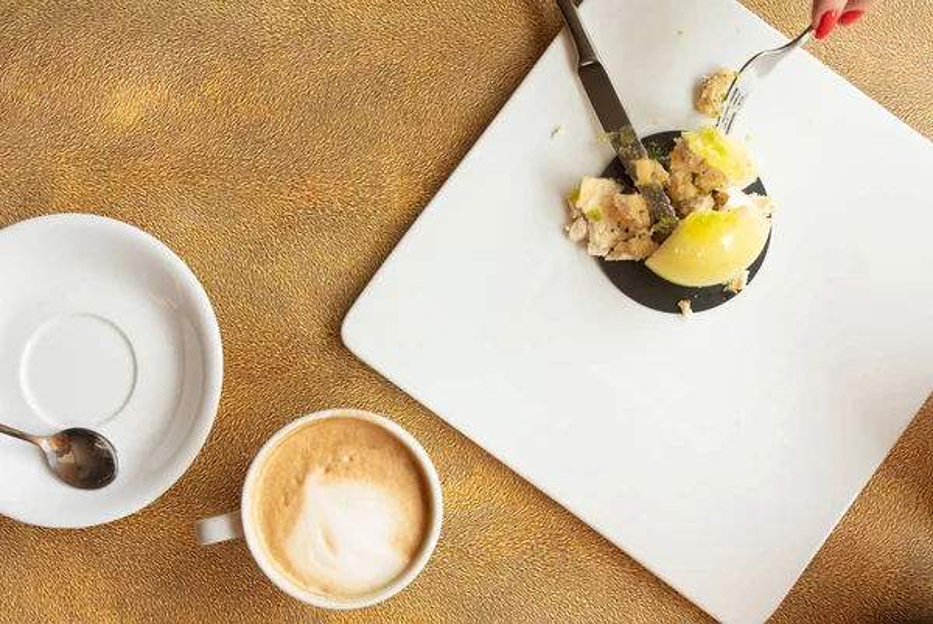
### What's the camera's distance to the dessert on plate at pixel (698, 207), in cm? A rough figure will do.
55 centimeters

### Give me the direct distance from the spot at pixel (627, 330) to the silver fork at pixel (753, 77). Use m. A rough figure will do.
0.14 meters

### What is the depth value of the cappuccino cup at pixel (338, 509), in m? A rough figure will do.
0.52 meters

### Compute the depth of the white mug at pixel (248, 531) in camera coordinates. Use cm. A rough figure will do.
52 centimeters

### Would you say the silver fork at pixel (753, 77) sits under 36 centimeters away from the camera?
Nope

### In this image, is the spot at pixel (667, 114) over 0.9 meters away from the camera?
Nope

